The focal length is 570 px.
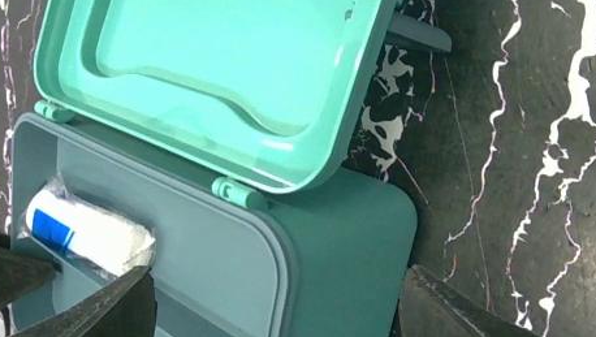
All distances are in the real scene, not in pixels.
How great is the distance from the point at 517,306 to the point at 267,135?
0.160 m

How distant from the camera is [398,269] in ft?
1.020

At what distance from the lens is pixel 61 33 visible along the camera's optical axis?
1.090ft

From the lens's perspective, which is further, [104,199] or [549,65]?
[104,199]

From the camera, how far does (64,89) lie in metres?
0.329

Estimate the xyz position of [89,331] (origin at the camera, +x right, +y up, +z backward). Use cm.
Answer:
(-3.6, -2.8, -9.5)

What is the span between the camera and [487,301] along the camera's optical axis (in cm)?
30.0

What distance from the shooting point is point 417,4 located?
0.308m

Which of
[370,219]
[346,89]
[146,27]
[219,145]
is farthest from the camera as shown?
[146,27]

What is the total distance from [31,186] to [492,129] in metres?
0.271

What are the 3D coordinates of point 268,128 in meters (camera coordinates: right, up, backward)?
(-0.013, 0.018, -0.256)

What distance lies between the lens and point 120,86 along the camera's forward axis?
0.305 metres

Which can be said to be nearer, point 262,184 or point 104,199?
point 262,184

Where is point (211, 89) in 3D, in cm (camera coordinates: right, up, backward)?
(-4.3, 3.9, -28.3)

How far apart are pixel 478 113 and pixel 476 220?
5.6cm

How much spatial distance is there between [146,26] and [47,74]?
70mm

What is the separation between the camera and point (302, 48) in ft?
0.827

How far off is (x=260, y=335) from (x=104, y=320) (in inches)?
6.53

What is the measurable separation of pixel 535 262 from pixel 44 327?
0.816ft

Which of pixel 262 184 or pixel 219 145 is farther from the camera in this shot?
pixel 219 145

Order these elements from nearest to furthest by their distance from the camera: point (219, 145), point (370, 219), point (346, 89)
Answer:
point (346, 89) < point (219, 145) < point (370, 219)

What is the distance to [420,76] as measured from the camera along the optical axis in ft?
1.017

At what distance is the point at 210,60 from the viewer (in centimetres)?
28.5
